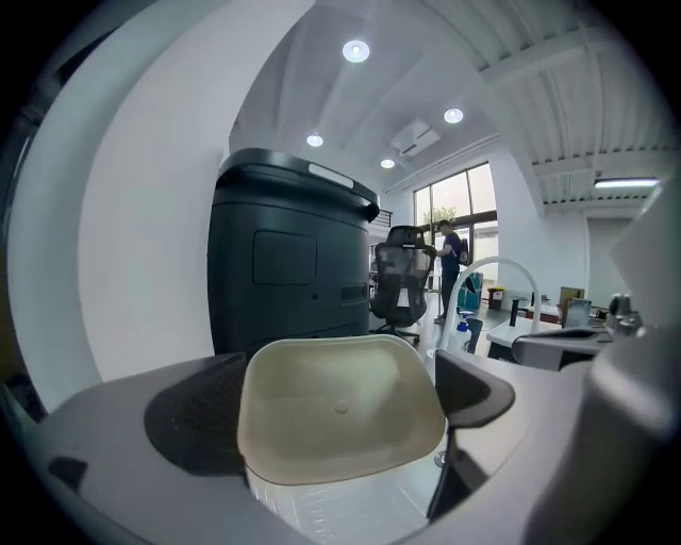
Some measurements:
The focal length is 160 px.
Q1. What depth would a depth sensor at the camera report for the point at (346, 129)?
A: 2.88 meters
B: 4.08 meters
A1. B

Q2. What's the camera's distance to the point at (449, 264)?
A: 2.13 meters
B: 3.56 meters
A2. A

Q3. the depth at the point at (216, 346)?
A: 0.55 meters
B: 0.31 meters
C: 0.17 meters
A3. B

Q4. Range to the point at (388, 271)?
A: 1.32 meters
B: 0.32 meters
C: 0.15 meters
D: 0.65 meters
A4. A

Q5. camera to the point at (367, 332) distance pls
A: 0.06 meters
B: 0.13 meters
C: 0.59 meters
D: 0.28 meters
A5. C

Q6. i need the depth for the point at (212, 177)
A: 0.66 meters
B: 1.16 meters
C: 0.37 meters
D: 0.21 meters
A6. D

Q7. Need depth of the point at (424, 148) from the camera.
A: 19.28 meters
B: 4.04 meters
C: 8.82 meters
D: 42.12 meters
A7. B

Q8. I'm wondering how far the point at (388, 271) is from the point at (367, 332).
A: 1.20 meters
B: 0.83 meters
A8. B

